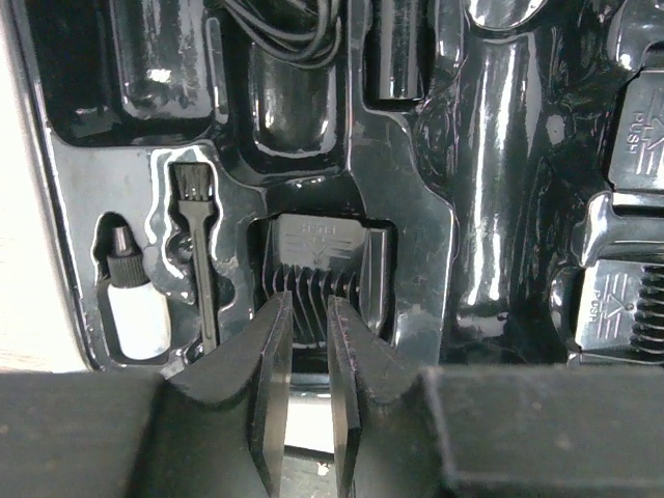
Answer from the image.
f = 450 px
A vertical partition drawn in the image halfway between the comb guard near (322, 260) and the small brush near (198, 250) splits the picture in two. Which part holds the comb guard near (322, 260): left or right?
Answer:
right
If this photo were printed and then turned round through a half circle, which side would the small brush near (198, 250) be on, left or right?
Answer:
right
